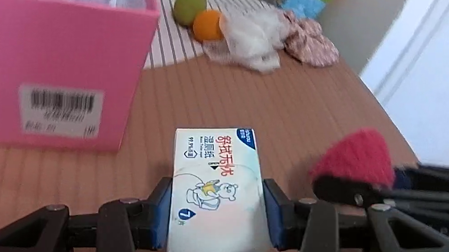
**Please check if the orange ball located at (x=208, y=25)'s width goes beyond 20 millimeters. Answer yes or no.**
Yes.

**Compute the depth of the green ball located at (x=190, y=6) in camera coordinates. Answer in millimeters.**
~379 millimeters.

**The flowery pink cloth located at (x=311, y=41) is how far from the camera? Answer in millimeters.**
~432 millimeters.

